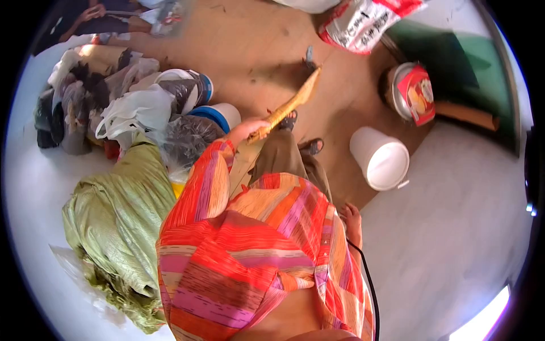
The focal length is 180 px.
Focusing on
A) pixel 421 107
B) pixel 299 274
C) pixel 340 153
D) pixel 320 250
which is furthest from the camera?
pixel 340 153

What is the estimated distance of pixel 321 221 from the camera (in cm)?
32.3

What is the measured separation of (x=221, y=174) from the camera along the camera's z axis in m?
0.28

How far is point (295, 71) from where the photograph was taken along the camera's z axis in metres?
1.03

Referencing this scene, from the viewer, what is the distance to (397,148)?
2.638 feet

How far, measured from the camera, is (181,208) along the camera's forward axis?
0.582 ft

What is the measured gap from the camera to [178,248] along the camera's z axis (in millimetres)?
131

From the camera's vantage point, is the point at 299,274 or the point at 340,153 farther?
the point at 340,153

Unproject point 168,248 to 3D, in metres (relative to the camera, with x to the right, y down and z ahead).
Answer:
(-0.096, 0.072, 0.129)

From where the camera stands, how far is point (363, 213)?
141.7cm

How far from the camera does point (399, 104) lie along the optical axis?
835 millimetres

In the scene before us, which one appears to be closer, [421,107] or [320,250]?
[320,250]

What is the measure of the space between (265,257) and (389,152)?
0.94 meters

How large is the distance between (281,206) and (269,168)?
0.28 metres

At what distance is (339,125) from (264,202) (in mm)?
1123

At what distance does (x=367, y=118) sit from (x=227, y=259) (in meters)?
1.38

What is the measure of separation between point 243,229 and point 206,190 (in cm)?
7.5

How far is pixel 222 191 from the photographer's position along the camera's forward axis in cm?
23.6

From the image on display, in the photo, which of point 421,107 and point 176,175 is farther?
point 421,107

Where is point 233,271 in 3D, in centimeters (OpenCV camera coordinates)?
(-3.4, 8.9, 13.4)

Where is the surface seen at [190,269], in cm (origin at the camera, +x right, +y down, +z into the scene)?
(-6.8, 8.2, 11.8)

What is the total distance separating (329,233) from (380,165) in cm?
75.9

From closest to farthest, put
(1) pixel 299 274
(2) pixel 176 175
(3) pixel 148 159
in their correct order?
1. (1) pixel 299 274
2. (3) pixel 148 159
3. (2) pixel 176 175
